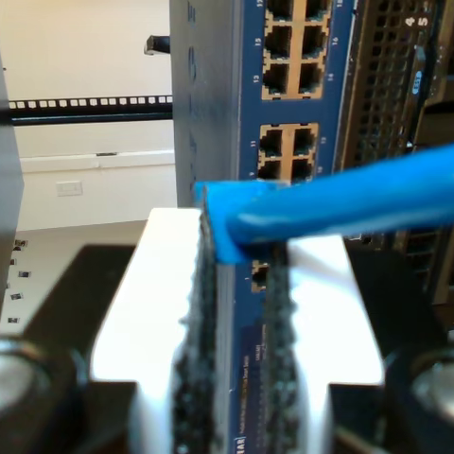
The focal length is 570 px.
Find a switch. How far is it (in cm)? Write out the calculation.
Position in the image: (66, 188)
Edge pixels: (57, 189), (81, 188)
Span in pixels = sqrt((81 - 57)^2 + (189 - 188)^2) = 24 px
Physical span ≈ 12.8 cm
Depth = focal length * physical span / span in pixels = 570 * 12.8 / 24 = 304.0 cm
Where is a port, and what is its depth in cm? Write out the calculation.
Position in the image: (279, 38)
Edge pixels: (278, 26), (278, 58)
Span in pixels = 58 - 26 = 32 px
Physical span ≈ 1.2 cm
Depth = focal length * physical span / span in pixels = 570 * 1.2 / 32 = 21.4 cm
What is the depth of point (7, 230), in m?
0.531
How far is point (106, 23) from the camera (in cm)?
277.5
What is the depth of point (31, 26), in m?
2.701
